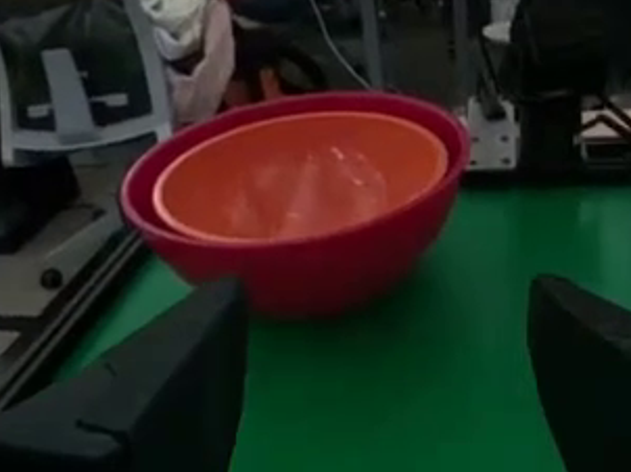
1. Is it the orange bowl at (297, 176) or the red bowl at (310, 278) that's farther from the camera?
the orange bowl
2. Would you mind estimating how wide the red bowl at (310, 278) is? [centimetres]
22.3cm
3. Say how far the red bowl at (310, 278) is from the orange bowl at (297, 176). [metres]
0.188m
